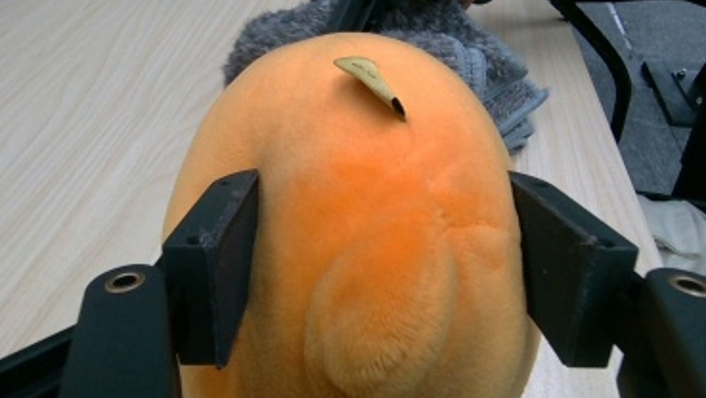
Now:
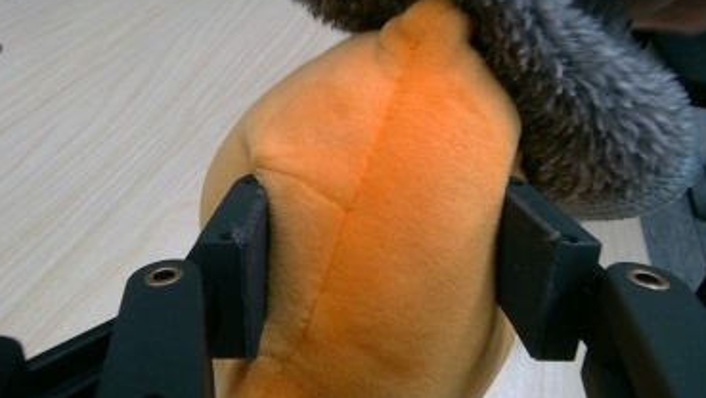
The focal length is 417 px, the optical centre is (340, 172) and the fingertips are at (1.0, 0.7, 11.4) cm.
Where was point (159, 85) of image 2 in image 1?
[112, 73]
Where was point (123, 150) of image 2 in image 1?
[86, 140]
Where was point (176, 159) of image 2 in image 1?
[142, 139]
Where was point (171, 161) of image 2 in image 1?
[137, 142]
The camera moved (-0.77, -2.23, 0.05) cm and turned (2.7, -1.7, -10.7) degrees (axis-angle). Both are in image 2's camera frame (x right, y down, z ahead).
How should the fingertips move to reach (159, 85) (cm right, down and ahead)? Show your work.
Same point in image 1: (112, 73)
Lens distortion: small
With the camera's turn undone = (112, 73) rotated by (-2.7, 1.7, 10.7) degrees = (150, 57)
Parallax in y = 57 - 85 = -28 px
Pixels from centre = 57 - 172 = -115 px
Depth = (focal length * move down - pixels from centre * move ahead) / parallax = (417 * (-2.23) - (-115) * 0.05) / (-28) = (-929.91 - (-5.75)) / (-28) = -924.16 / (-28) = 33.0 cm
Right of the camera = (x - centre x) * depth / focal length = (159 - 340) * 33.0 / 417 = -14.3 cm
Down from the camera = (y - centre y) * depth / focal length = (85 - 172) * 33.0 / 417 = -6.9 cm
From the fingertips = (right, down, depth) - fingertips = (-14.3, -6.9, 33.0) - (1.0, 0.7, 11.4) = (-15.3, -7.6, 21.6) cm
Between the fingers? no
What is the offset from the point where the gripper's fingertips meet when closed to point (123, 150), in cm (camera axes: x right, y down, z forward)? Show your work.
Same point in image 1: (86, 140)
Lens distortion: small
With the camera's turn undone = (86, 140) rotated by (-2.7, 1.7, 10.7) degrees = (112, 116)
Parallax in y = 116 - 150 = -34 px
Pixels from centre = 116 - 172 = -56 px
Depth = (focal length * move down - pixels from centre * move ahead) / parallax = (417 * (-2.23) - (-56) * 0.05) / (-34) = (-929.91 - (-2.8)) / (-34) = -927.11 / (-34) = 27.3 cm
Right of the camera = (x - centre x) * depth / focal length = (123 - 340) * 27.3 / 417 = -14.2 cm
Down from the camera = (y - centre y) * depth / focal length = (150 - 172) * 27.3 / 417 = -1.4 cm
From the fingertips = (right, down, depth) - fingertips = (-14.2, -1.4, 27.3) - (1.0, 0.7, 11.4) = (-15.2, -2.1, 15.9) cm
Between the fingers? no
